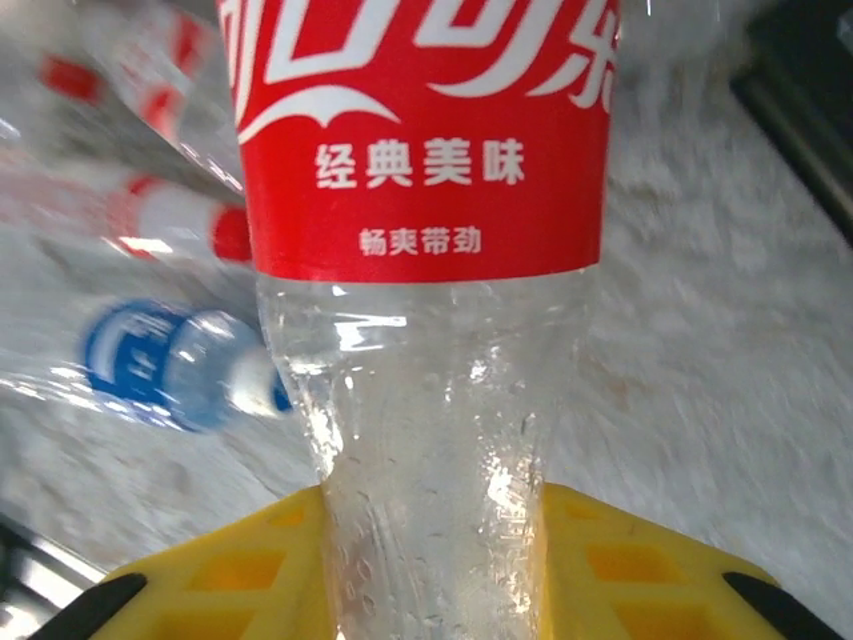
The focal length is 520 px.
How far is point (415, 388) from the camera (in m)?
0.070
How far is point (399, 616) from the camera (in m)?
0.076
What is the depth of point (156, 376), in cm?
23.6
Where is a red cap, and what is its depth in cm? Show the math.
Pixel: (69, 79)
Edges: (64, 95), (75, 62)
Apparent size = √((75 − 64)² + (95 − 62)²) = 35 px
Real size ≈ 2.1 cm
Depth = focal length × real size ÷ apparent size = 520 × 2.1 ÷ 35 = 31.2 cm
